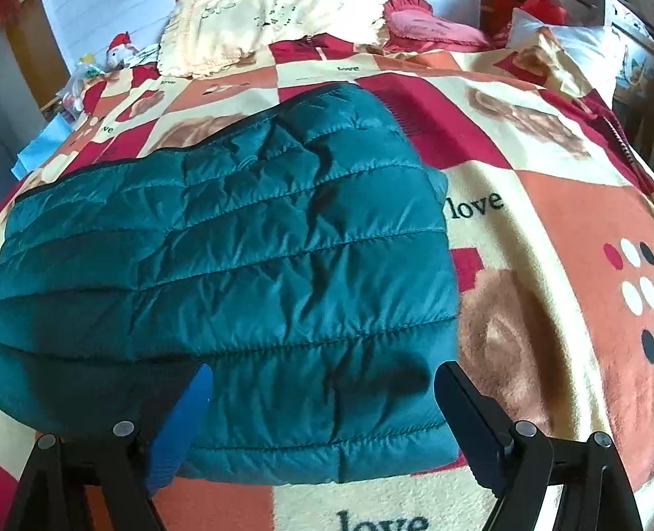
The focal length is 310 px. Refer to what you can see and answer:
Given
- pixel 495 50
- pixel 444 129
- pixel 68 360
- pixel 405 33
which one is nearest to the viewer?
pixel 68 360

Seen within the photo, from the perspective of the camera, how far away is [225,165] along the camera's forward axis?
19.9 cm

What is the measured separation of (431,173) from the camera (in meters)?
0.21

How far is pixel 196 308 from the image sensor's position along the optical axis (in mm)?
134

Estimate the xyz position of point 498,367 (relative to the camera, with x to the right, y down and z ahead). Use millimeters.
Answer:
(114, 66, 170)

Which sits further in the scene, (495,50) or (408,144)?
(495,50)

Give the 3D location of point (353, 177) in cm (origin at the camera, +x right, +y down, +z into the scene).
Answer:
(1.5, -5.0, 16.8)

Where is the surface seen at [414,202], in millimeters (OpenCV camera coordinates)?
(47, -34, 158)

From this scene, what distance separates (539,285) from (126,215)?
0.31 metres

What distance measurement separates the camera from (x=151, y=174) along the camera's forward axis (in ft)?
0.65

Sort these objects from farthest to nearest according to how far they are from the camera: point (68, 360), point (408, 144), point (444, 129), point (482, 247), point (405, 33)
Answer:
1. point (405, 33)
2. point (444, 129)
3. point (482, 247)
4. point (408, 144)
5. point (68, 360)

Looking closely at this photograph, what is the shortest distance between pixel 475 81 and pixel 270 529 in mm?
659

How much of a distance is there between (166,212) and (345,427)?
16.5 cm

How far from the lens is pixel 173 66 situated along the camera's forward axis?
71.6cm

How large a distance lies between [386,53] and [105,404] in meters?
0.89

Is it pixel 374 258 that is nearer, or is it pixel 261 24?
pixel 374 258

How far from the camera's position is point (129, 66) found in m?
0.71

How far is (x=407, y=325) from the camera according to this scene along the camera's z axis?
0.13m

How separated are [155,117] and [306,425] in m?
0.67

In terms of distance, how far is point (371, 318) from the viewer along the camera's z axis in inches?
5.14

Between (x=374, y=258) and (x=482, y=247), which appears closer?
(x=374, y=258)

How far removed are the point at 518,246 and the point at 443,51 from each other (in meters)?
0.69

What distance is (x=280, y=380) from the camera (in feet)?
0.41
